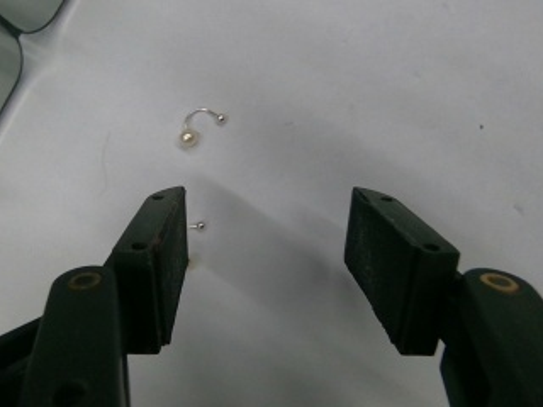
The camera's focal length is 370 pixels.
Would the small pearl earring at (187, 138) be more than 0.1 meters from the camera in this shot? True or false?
true
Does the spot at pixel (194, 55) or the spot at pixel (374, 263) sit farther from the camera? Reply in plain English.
The more distant is the spot at pixel (194, 55).
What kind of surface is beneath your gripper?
A plain white surface
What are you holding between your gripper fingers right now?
Nothing is held; the gripper is open, with empty space between its fingers.
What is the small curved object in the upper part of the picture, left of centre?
A pearl earring
